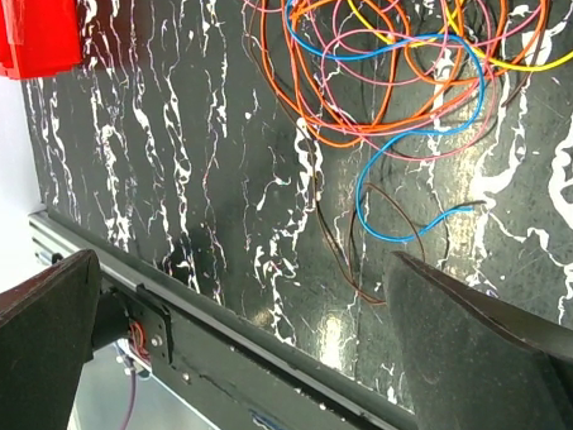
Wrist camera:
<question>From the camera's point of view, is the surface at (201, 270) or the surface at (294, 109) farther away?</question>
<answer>surface at (201, 270)</answer>
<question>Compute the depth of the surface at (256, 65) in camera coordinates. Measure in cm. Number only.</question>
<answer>36.4</answer>
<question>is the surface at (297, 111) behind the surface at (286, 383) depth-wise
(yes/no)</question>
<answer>no</answer>
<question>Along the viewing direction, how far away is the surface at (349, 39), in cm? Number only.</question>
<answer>31.2</answer>
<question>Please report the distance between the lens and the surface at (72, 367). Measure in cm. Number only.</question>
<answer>12.1</answer>
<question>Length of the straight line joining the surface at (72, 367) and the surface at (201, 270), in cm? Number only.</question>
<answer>38.2</answer>
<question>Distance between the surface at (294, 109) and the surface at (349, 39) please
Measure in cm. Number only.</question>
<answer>6.8</answer>
